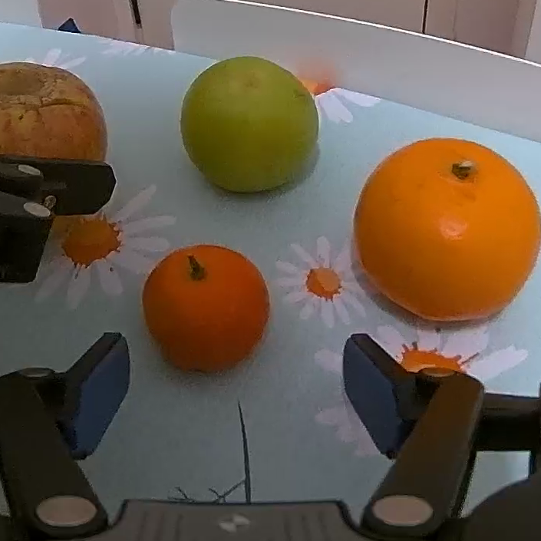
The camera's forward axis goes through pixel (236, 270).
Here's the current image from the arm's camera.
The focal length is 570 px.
Give me the signed offset of the small round orange tangerine from the camera along each of the axes x right, y up, z backward, in metres.
(-0.007, -0.025, -0.158)

